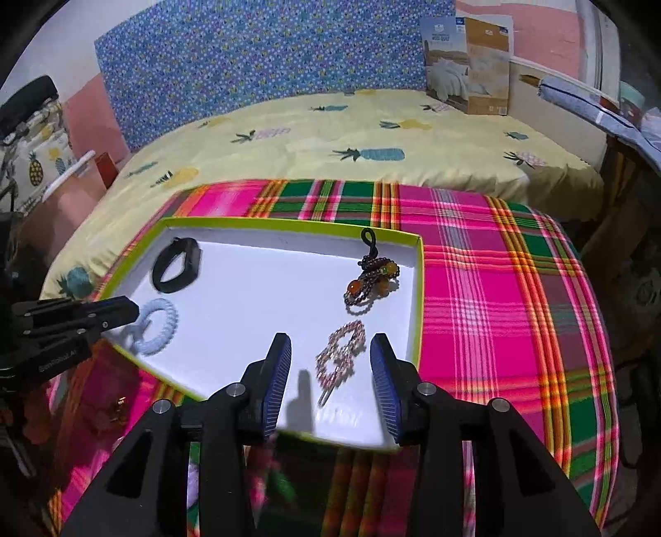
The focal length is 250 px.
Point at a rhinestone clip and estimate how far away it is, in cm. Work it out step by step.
Location: (342, 355)
Endpoints: (321, 351), (353, 372)
Size in pixels = sqrt((353 - 321)^2 + (372 - 351)^2) = 38 px
Real size ≈ 2.5 cm
Distance from the camera = focal length * real size / size in pixels = 250 * 2.5 / 38 = 16.4 cm
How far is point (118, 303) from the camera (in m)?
0.15
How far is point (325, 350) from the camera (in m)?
0.16
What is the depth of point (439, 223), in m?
0.24
